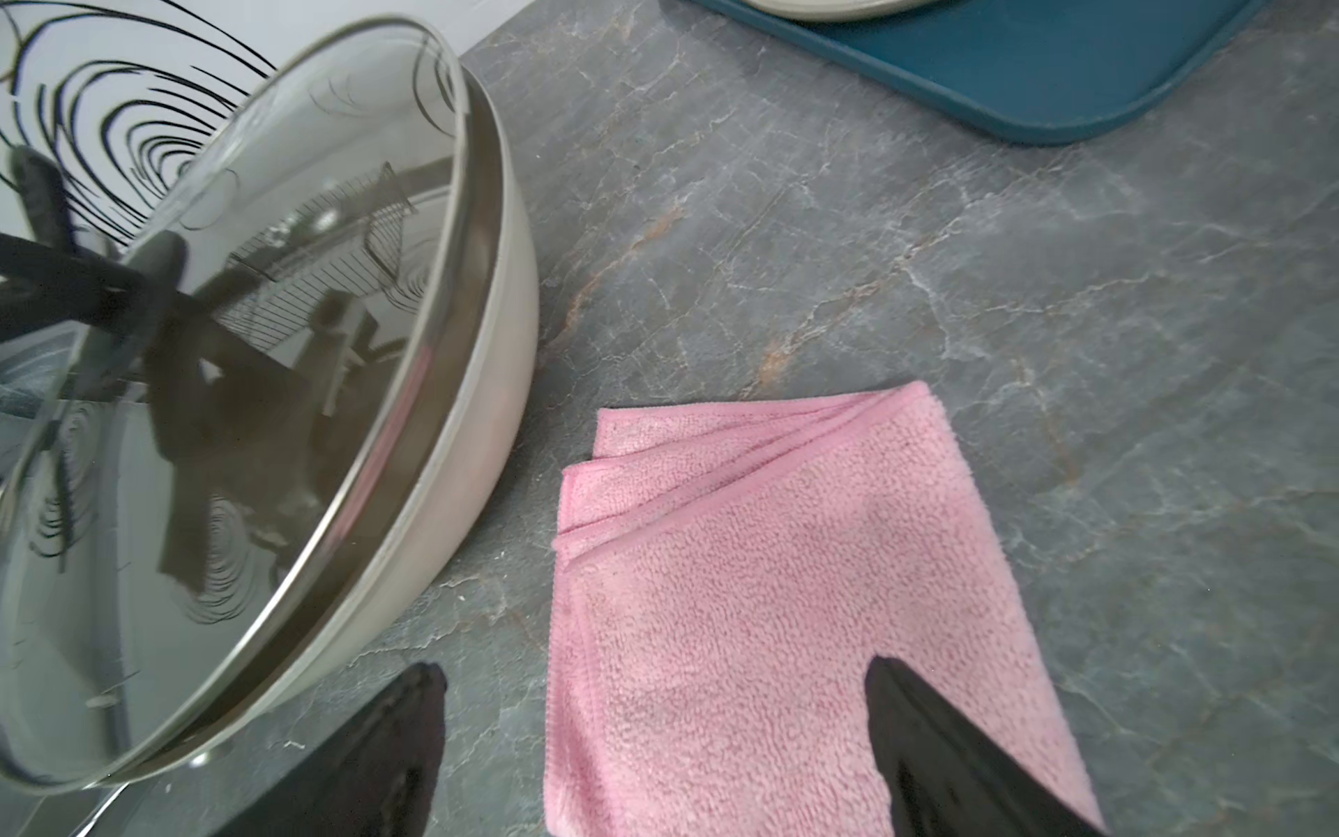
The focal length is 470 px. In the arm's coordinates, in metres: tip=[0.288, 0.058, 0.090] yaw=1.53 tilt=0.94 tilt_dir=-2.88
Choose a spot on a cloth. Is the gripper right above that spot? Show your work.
Cloth: at (760, 581)
Going straight down, the gripper lands at: (742, 668)
Offset right in the image ≈ 0.009 m
Offset up in the image ≈ 0.025 m
Image right, in the arm's axes = (cos(yaw), sin(yaw)) = (cos(1.53), sin(1.53)) = (0.041, 0.999)
Image up, in the arm's axes = (-sin(yaw), cos(yaw)) = (-0.999, 0.041)
Move = offset right × image right + offset up × image up = 0.009 × (0.041, 0.999) + 0.025 × (-0.999, 0.041) = (-0.025, 0.010) m
Goal = tip + move = (0.288, 0.058) + (-0.025, 0.010) = (0.263, 0.068) m
Length of the move = √((-0.025)² + 0.010²) = 0.027 m
Lined up (within 0.02 m)? 0.027 ≥ 0.02, so no
